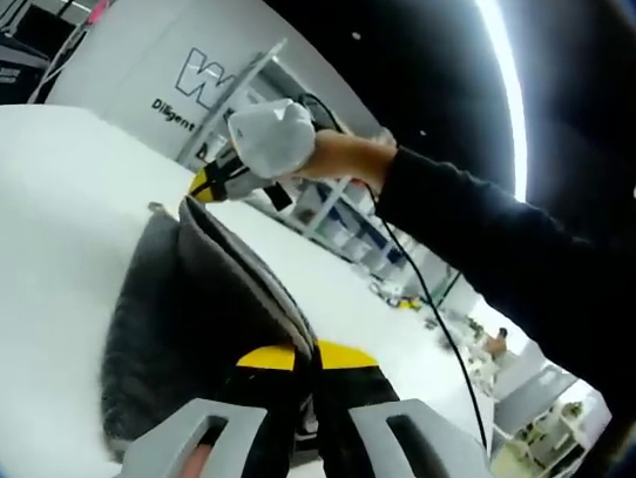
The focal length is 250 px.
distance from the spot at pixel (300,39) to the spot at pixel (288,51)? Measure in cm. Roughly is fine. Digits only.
25
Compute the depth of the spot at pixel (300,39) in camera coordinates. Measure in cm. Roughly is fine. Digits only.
226
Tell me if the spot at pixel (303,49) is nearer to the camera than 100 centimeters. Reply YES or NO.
NO.
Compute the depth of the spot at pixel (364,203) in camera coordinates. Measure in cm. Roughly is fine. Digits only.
308
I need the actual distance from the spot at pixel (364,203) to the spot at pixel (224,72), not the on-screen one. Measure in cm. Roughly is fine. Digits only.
226
